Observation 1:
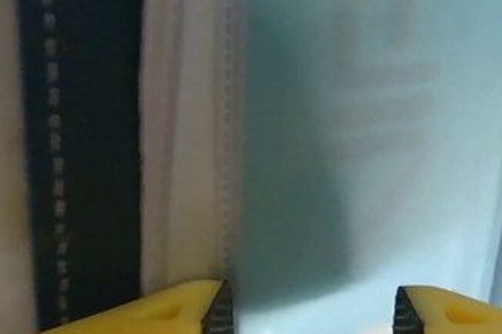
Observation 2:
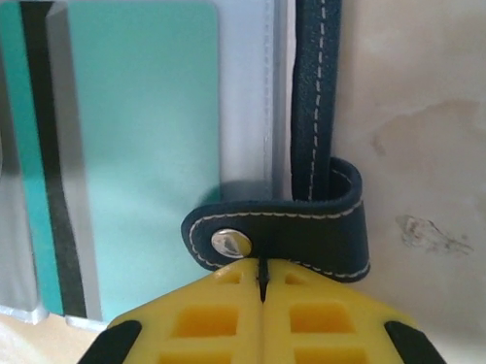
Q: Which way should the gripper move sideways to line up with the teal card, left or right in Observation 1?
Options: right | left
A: right
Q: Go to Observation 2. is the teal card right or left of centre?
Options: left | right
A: left
